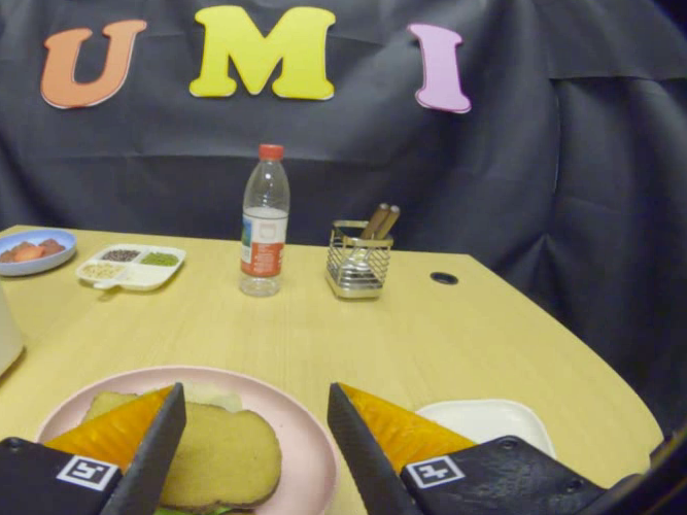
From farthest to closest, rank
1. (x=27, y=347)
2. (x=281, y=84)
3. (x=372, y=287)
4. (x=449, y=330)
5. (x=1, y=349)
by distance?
(x=281, y=84)
(x=372, y=287)
(x=449, y=330)
(x=27, y=347)
(x=1, y=349)

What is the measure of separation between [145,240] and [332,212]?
454 millimetres

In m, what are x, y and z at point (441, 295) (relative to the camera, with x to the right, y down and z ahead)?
(0.170, 0.073, 0.549)

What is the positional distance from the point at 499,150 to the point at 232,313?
0.85 meters

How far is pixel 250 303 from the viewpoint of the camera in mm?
433

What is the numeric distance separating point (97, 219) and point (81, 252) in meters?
0.28

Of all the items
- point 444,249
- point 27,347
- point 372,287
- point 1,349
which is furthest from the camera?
point 444,249

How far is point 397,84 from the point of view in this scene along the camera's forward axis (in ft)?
2.44

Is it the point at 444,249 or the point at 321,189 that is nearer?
the point at 321,189

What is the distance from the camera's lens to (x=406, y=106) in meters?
0.77

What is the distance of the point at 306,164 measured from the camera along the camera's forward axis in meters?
0.78

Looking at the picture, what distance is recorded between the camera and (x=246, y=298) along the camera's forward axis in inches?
17.49

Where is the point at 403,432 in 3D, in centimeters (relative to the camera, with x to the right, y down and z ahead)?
(2.5, 7.1, 10.3)

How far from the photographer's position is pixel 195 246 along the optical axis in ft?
2.00

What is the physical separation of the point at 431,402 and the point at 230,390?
0.19 meters

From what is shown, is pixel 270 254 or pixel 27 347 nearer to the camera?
pixel 27 347

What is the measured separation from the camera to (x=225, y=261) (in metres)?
0.56

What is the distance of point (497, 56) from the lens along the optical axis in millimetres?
724

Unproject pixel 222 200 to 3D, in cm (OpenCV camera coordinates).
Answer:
(-29.1, -16.1, 76.2)

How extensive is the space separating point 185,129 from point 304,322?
623 mm

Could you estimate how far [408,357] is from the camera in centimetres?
35.9

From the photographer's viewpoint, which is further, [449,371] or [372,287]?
[372,287]

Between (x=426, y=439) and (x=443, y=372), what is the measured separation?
0.27 meters
